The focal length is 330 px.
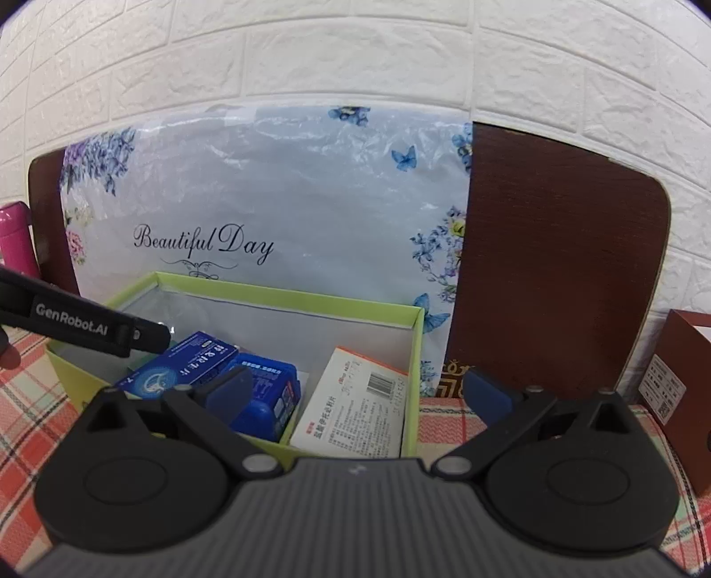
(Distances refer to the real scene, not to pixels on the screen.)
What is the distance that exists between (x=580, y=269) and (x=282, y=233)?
252mm

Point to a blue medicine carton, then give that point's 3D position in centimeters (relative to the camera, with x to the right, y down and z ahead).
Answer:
(178, 367), at (-14.9, 6.7, 24.4)

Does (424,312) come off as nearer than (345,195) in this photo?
No

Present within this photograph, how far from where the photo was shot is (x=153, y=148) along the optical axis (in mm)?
254

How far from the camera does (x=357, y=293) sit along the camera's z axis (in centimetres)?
27.3

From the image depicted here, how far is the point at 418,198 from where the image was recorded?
0.778 feet

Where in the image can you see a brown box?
[680,391]

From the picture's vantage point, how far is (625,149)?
0.20 m

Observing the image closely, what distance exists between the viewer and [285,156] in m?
0.24

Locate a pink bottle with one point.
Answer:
(16,235)

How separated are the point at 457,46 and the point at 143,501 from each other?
307 mm

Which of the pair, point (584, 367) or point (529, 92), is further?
point (584, 367)

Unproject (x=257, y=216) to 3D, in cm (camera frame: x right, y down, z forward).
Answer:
(-8.2, -5.9, 26.3)

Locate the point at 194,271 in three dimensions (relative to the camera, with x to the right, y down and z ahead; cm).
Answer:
(-15.9, -1.6, 29.7)

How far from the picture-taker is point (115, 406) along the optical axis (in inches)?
2.73

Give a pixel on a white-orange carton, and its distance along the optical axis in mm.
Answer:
(360, 405), 217 mm

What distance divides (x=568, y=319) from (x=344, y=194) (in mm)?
220

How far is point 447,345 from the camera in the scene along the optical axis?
0.28 meters

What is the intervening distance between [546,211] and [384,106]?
15.1cm

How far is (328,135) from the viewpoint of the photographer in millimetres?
231

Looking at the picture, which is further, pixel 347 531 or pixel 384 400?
pixel 384 400

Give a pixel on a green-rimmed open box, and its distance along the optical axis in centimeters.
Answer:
(285, 295), 28.0 centimeters

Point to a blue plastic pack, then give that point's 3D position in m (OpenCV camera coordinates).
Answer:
[271,396], at (-0.056, 0.073, 0.209)
